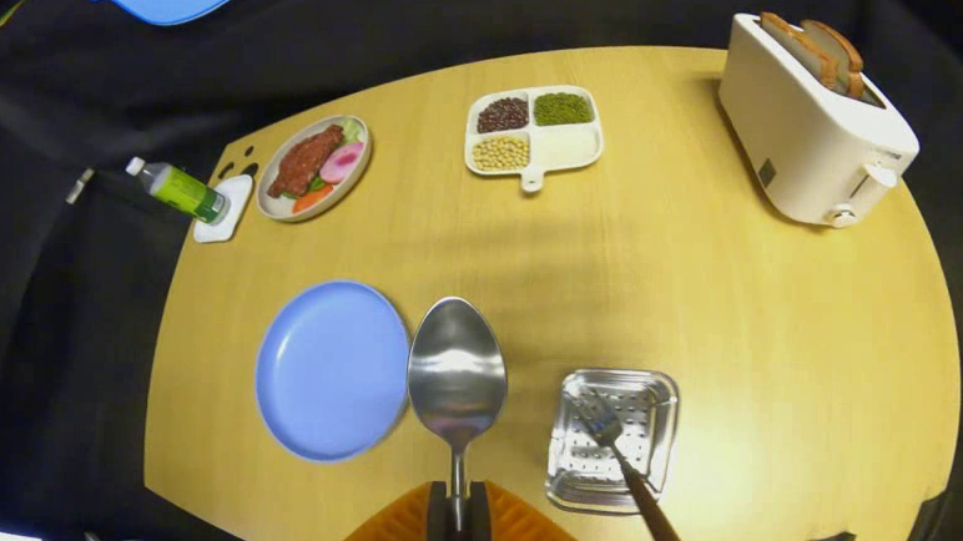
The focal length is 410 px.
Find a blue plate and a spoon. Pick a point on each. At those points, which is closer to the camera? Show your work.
Blue plate: pixel (333, 354), depth ≈ 42.2 cm
Spoon: pixel (455, 354), depth ≈ 14.2 cm
Compare the depths: 14.2 < 42.2
Closer to the camera: spoon
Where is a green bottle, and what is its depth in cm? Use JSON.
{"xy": [172, 186], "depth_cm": 48.7}
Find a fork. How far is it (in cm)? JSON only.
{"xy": [588, 404], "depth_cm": 30.1}
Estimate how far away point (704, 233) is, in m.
0.32
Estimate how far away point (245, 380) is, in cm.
47.4
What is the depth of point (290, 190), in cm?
51.7
